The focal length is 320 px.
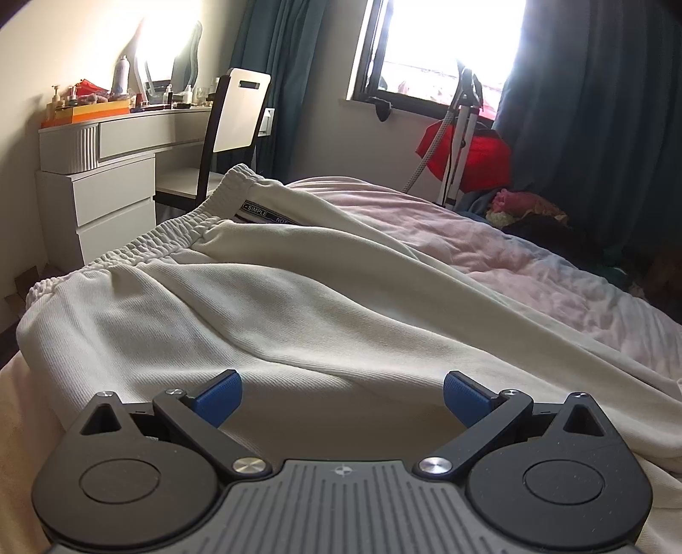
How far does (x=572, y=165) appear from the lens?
1.193m

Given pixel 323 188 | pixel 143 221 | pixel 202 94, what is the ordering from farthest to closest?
pixel 202 94
pixel 143 221
pixel 323 188

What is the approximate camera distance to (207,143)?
102.2 cm

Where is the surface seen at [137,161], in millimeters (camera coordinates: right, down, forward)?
(-697, -453, 829)

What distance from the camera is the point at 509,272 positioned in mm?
485

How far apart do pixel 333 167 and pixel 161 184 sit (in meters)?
0.939

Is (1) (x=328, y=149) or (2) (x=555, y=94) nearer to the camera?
(2) (x=555, y=94)

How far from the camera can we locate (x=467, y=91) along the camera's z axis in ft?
2.812

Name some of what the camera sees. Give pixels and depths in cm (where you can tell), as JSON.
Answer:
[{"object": "cream sweatpants", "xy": [264, 307]}, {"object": "bed", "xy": [533, 273], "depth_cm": 50.3}, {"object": "pale stand", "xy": [460, 128], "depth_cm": 94.0}, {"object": "elastic waistband", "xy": [171, 235], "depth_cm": 27.6}]

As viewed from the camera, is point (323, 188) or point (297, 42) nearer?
point (323, 188)

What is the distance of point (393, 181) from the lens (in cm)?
162.6

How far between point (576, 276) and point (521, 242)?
143 mm

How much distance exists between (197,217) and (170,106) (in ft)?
3.546

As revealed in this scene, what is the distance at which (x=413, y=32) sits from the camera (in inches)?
50.89

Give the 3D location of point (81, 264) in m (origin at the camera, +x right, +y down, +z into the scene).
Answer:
(-0.864, -0.106, 0.774)

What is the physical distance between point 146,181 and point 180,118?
27.3 cm

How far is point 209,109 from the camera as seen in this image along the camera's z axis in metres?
1.045

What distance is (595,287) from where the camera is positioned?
0.512 m
